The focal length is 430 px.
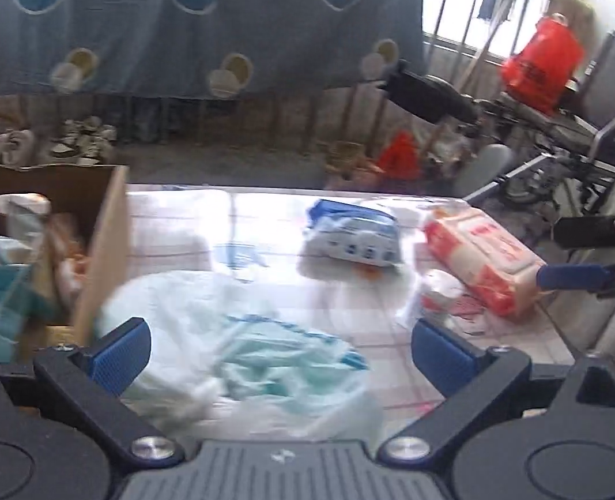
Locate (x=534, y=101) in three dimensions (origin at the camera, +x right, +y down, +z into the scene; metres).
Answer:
(0.742, -0.464, 1.204)

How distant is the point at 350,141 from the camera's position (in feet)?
5.707

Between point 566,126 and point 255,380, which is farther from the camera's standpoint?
point 566,126

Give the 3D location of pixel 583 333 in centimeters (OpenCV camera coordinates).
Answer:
(79.6, 25.2, 104.9)

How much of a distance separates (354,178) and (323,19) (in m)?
0.574

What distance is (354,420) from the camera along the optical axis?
9.03 inches

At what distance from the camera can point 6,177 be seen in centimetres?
41.2

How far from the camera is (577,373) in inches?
3.05

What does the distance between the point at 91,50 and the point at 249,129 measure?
67.4cm

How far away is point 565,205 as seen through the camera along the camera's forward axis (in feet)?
4.544

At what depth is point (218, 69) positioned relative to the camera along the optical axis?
1.384 meters

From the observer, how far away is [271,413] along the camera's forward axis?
22.3 centimetres

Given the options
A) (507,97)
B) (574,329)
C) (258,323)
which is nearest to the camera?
(258,323)

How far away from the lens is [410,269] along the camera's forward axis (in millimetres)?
565

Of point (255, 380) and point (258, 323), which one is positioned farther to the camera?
point (258, 323)

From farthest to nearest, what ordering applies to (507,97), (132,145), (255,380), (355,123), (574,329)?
1. (355,123)
2. (132,145)
3. (507,97)
4. (574,329)
5. (255,380)

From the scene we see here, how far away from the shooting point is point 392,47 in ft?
4.842

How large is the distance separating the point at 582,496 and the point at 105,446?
0.078 m

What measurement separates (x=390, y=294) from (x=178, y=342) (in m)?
0.318

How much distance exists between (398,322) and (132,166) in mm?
1199

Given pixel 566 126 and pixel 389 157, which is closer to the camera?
pixel 566 126

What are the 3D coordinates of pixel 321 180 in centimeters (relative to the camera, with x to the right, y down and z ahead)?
(5.1, -25.1, 155.2)

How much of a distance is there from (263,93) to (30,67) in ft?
2.834
